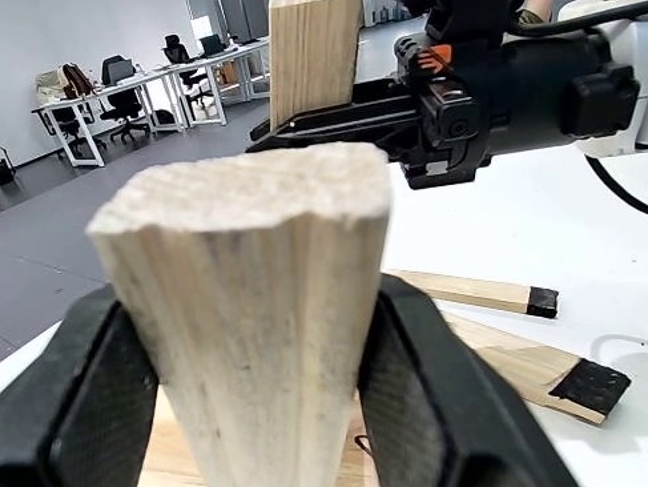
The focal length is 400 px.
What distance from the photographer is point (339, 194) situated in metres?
0.064

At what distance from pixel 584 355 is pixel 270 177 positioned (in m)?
0.295

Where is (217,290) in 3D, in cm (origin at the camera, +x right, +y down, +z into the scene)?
(-1.7, 0.8, 6.4)

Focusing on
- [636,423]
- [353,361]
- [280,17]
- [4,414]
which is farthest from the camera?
[636,423]

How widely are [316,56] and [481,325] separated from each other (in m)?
0.240

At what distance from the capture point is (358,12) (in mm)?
155

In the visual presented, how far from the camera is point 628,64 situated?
0.171m

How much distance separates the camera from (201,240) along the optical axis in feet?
0.195

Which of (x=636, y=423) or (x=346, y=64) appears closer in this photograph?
(x=346, y=64)

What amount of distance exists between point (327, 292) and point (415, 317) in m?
0.015

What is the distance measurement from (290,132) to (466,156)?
0.071 meters

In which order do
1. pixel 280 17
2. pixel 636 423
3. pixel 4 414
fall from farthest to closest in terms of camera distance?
1. pixel 636 423
2. pixel 280 17
3. pixel 4 414

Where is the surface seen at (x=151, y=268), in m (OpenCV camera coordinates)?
(-0.028, 0.004, 0.062)

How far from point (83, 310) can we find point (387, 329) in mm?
52

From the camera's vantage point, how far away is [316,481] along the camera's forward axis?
0.105 meters

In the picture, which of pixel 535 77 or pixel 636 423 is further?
pixel 636 423

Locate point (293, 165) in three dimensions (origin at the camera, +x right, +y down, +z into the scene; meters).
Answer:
(-0.006, -0.014, 0.073)

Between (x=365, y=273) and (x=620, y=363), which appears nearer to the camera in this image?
(x=365, y=273)

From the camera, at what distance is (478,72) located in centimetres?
16.2

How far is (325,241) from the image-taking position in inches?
2.42

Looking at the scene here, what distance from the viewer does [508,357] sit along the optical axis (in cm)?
28.5

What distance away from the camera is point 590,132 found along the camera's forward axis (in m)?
0.173
